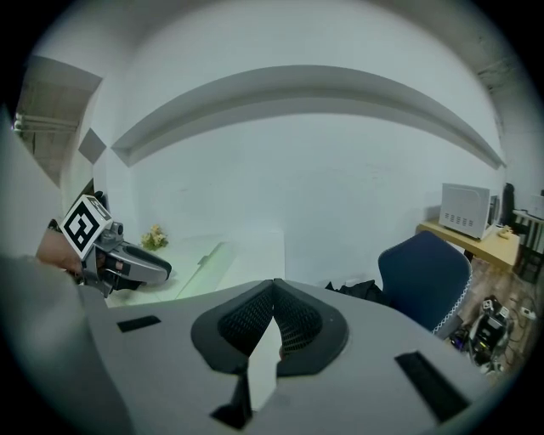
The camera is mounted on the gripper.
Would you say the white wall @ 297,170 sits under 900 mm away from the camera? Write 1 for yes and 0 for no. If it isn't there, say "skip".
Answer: 1
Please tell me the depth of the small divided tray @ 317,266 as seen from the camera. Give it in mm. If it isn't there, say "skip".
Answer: skip
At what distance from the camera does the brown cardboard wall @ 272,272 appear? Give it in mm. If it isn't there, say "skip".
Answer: skip
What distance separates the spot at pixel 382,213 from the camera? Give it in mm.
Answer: Around 570 mm.
